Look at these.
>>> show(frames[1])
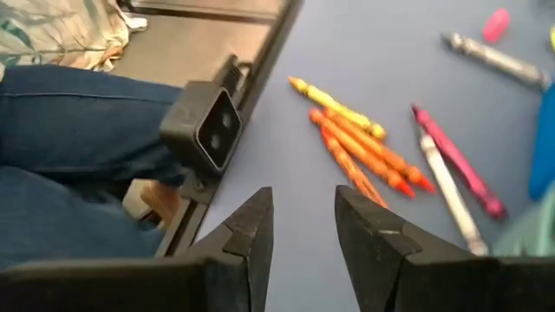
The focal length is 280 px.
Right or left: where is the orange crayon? right
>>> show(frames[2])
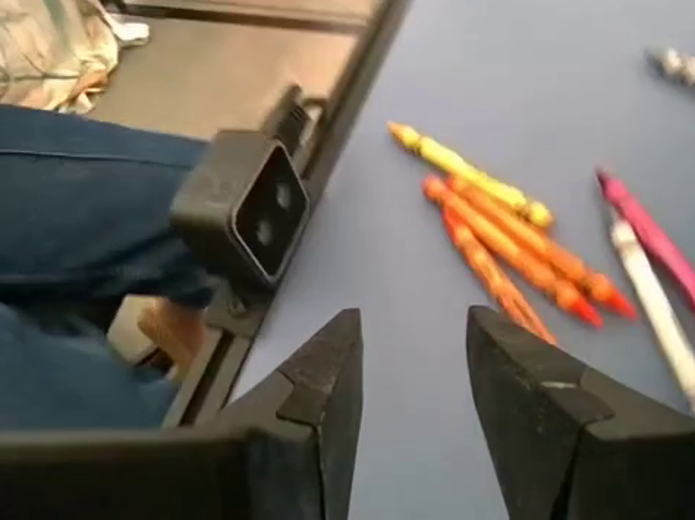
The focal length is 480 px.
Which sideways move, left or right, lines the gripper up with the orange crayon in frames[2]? right
